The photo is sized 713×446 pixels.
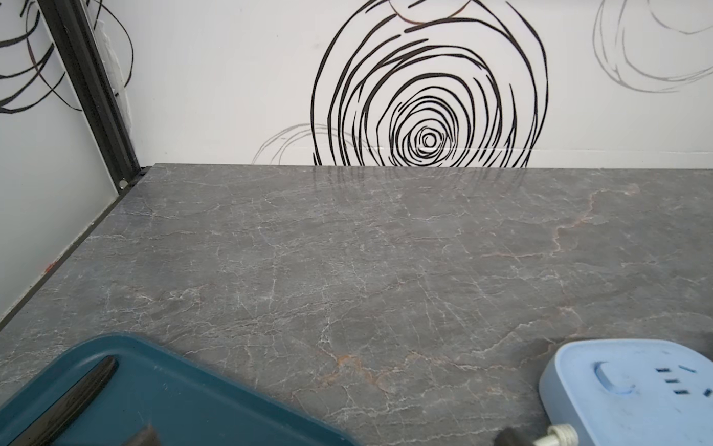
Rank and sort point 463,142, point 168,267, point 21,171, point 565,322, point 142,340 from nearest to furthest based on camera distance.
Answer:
point 142,340 < point 565,322 < point 168,267 < point 21,171 < point 463,142

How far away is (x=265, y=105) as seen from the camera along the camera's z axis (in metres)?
0.471

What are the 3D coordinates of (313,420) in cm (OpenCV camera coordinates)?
(-2.5, 10.4, 18.6)

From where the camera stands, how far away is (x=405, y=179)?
0.440 metres

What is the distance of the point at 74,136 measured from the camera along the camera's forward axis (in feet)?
1.299

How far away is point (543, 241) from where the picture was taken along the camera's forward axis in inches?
13.85

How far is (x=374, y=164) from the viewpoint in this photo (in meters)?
0.513

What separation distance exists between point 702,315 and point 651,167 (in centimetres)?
31.9

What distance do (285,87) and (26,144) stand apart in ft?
0.960

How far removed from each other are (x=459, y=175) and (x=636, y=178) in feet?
0.724

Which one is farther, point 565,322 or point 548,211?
point 548,211

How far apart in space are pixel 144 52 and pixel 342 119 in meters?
0.269

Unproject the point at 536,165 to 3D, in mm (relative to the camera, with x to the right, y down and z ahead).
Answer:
(258, -76, 526)

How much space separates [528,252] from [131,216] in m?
0.409

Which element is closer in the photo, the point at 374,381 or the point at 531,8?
the point at 374,381

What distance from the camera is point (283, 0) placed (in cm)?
41.7

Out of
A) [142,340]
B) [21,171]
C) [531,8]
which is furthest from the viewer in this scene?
[531,8]

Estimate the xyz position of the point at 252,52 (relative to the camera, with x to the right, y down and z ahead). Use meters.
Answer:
(-0.135, -0.203, 0.441)

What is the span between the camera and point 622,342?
0.221 meters

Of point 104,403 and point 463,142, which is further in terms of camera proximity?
point 463,142

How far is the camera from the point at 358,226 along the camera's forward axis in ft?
1.181

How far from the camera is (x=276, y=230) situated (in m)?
0.348

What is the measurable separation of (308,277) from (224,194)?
172mm
